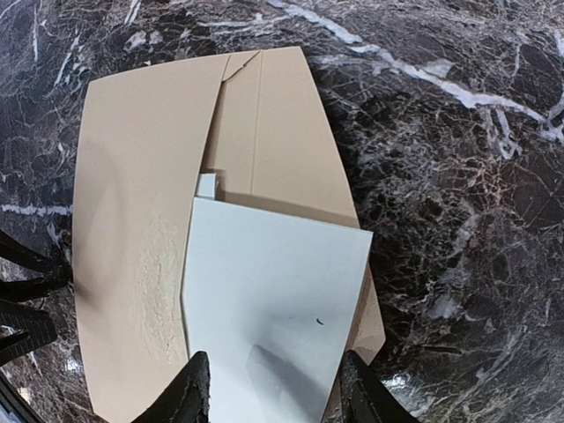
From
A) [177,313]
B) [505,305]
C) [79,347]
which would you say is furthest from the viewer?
[79,347]

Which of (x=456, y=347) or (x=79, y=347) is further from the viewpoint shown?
(x=79, y=347)

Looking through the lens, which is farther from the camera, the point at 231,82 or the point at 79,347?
the point at 79,347

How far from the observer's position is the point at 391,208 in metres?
0.11

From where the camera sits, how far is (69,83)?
0.16 metres

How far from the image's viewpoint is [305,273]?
9.7cm

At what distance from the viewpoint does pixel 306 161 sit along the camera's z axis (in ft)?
0.36

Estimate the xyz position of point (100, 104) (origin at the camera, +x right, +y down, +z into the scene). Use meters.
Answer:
(-0.098, -0.061, 0.145)

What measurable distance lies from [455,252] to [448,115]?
0.175 ft

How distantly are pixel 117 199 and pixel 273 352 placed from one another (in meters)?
0.10

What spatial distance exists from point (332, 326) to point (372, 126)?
7.5 cm

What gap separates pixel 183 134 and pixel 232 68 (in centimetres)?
3.6

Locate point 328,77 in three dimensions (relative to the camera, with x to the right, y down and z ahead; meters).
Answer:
(0.022, -0.055, 0.113)

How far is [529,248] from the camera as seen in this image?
0.09 metres

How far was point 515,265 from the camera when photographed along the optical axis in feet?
0.31

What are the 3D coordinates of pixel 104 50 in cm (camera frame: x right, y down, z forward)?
(-10.4, -9.9, 14.8)

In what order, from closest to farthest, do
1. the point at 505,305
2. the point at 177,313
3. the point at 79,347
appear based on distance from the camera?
the point at 505,305, the point at 177,313, the point at 79,347

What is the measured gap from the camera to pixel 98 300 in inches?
5.68

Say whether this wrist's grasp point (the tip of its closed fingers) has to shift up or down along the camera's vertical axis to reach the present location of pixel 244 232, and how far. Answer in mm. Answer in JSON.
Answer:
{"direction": "up", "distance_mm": 45}

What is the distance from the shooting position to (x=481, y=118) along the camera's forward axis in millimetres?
97

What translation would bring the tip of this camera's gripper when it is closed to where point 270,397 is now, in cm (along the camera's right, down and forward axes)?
(-0.2, 1.9, 0.8)

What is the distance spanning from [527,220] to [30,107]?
1.025 ft

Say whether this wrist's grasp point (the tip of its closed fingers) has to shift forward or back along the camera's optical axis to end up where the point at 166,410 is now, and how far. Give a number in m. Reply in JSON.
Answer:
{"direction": "back", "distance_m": 0.034}

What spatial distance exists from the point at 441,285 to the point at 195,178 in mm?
108

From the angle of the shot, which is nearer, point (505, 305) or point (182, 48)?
point (505, 305)

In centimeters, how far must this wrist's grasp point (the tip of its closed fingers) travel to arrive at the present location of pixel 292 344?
1.0

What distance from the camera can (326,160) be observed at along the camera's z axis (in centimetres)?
10.8
